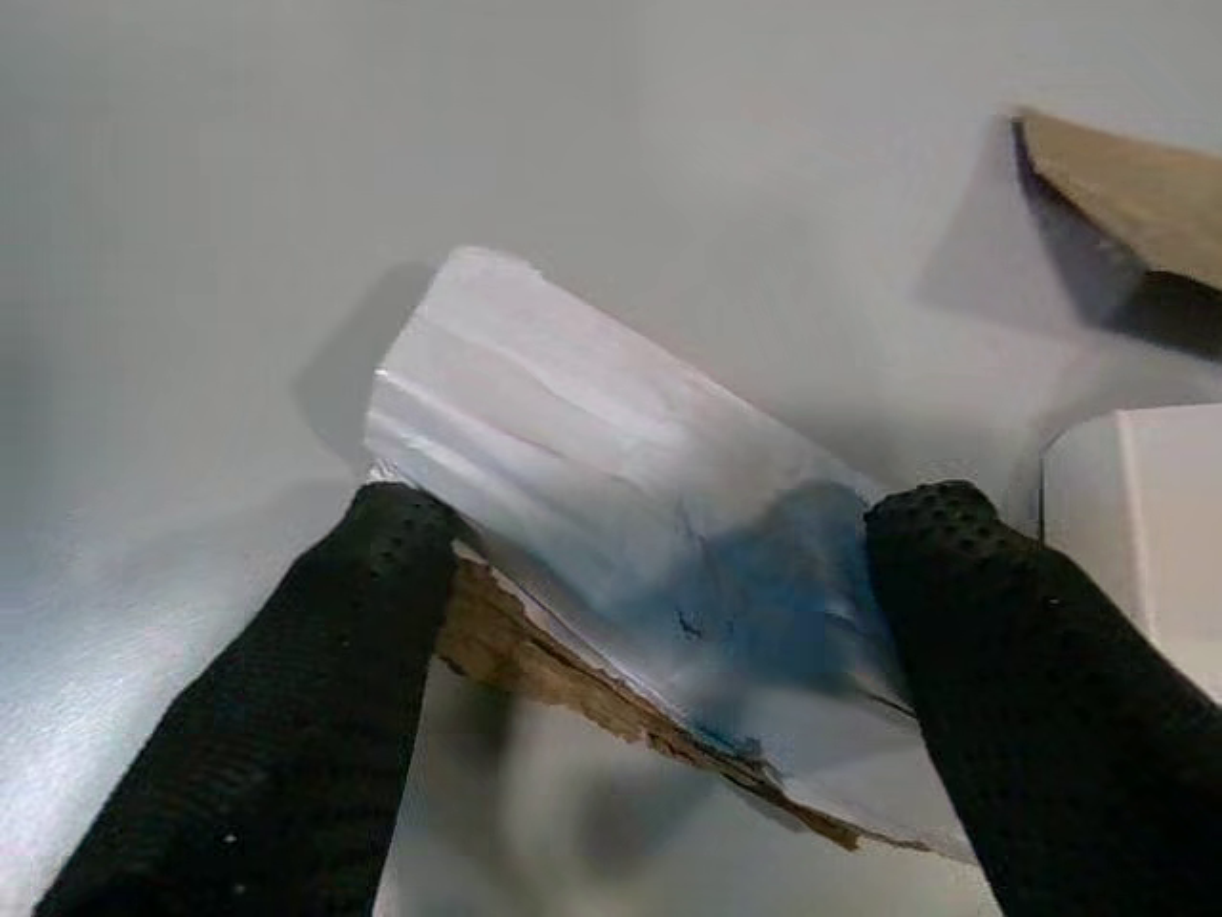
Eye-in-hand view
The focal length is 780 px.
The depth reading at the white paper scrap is 3.7 inches.
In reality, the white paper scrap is 1.6 inches wide.
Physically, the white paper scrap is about 3.0 inches in length.
